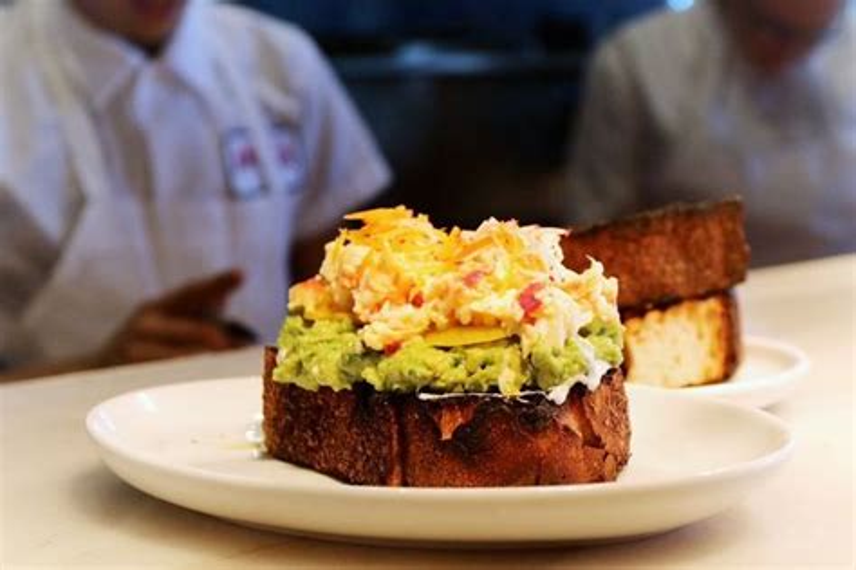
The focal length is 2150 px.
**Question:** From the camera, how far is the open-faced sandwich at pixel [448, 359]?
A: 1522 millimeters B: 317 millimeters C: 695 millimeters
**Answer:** C

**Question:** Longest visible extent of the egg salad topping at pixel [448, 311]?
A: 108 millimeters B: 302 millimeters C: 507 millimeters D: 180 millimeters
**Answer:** A

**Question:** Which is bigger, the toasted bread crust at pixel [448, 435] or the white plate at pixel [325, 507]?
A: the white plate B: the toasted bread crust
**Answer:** A

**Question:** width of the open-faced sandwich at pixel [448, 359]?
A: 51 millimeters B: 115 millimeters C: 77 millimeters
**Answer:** B

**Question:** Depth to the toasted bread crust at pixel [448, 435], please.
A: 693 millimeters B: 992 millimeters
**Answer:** A

